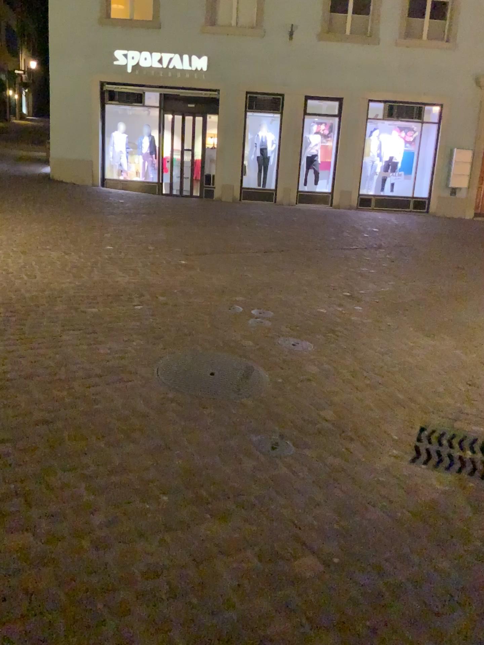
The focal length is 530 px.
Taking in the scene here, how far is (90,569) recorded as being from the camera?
5.65ft

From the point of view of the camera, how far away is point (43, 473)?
217 cm

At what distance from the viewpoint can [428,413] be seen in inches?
127

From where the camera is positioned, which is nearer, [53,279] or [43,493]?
[43,493]

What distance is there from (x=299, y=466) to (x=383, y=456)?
48cm

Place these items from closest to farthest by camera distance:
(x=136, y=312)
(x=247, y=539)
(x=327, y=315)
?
(x=247, y=539), (x=136, y=312), (x=327, y=315)

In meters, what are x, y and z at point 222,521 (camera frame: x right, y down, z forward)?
(-0.07, 0.78, 2.03)

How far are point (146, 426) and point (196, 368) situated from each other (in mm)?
818

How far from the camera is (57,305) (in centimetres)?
426

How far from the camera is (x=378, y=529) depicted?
2078 mm

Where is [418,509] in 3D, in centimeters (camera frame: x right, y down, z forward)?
(75, 81, 225)

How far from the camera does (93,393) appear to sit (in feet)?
9.54

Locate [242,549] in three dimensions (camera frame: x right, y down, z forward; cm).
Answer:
(0, 83, 189)

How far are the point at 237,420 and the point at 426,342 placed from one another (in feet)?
7.10

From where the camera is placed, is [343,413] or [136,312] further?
[136,312]

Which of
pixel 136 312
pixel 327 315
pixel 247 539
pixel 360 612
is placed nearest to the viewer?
pixel 360 612

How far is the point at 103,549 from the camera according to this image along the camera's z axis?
1813 millimetres

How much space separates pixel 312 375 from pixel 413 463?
103cm

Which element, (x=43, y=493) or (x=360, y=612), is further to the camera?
(x=43, y=493)

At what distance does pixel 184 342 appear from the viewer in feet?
12.5

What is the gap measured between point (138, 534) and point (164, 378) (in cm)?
137

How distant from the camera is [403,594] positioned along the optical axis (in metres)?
1.76

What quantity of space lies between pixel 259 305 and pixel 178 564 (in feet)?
10.7
